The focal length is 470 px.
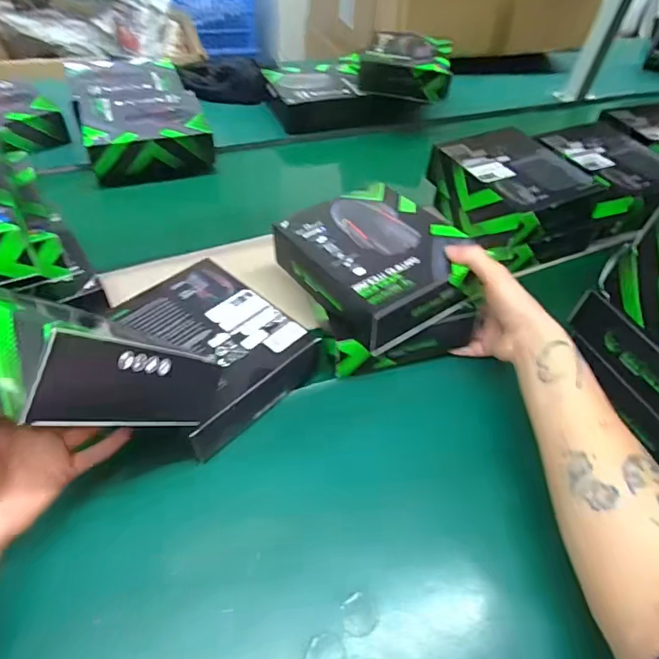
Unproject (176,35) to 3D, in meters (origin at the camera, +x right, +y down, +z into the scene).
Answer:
(-0.451, -0.865, 1.382)

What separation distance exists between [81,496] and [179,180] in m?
0.529

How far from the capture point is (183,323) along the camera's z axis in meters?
0.475

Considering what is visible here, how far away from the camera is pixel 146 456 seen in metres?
0.410

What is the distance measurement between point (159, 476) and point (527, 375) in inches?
13.45

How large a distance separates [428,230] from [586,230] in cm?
29.0

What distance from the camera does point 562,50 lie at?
3.385 feet

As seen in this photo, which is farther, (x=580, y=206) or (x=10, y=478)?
(x=580, y=206)

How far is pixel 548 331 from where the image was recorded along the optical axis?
1.391 ft

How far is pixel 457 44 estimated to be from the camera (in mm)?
1033

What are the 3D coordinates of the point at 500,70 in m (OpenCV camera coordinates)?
(0.400, -0.607, 1.098)

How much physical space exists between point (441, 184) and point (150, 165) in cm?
43.7

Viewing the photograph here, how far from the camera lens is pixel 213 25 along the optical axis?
1587 mm

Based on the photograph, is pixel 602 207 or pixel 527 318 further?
pixel 602 207

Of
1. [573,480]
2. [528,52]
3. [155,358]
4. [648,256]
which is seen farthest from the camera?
[528,52]

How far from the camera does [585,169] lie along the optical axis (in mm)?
632

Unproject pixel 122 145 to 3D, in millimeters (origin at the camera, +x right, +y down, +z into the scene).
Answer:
(-303, -269, 685)

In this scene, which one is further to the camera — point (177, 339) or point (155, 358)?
point (177, 339)

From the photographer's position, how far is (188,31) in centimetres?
139.4

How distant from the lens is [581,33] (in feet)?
3.268

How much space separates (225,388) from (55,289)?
25.5 centimetres

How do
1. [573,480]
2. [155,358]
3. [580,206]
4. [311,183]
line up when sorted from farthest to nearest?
[311,183] → [580,206] → [573,480] → [155,358]

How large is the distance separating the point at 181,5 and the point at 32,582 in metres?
1.737
